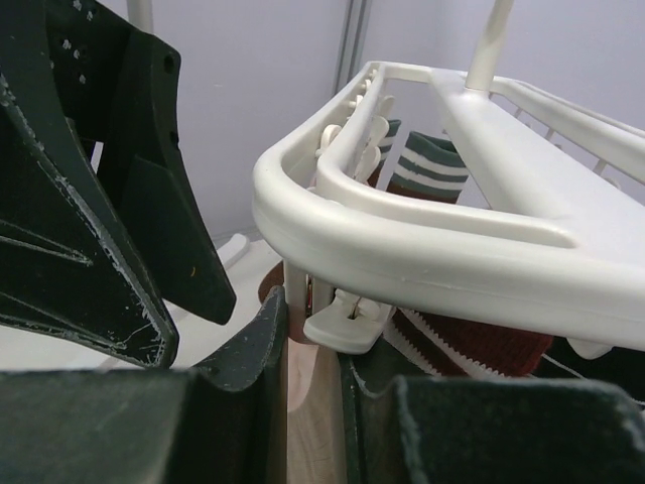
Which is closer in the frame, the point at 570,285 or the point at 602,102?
the point at 570,285

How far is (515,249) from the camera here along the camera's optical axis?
0.065 metres

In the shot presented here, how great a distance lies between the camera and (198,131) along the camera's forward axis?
25.67 inches

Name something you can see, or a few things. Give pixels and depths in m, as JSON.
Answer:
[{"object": "clip", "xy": [342, 324], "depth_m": 0.095}]

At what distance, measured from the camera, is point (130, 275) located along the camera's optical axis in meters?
0.110

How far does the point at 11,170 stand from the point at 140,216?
0.186 ft

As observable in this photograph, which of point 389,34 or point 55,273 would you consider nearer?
point 55,273

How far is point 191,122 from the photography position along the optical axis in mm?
638

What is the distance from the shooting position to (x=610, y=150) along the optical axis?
0.546 feet

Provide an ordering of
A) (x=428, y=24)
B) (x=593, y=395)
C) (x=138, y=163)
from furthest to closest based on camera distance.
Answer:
(x=428, y=24) > (x=138, y=163) > (x=593, y=395)

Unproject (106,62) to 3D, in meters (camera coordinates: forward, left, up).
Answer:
(0.149, 0.083, 0.070)

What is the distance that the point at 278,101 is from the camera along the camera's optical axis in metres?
0.698

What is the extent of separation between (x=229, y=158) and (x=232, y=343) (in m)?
0.661

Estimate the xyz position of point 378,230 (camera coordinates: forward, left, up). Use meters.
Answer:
(0.066, -0.009, 0.003)

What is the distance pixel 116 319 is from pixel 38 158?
4.7 centimetres

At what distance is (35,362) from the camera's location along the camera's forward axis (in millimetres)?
475

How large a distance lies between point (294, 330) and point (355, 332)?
0.031m

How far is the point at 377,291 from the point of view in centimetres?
6.9
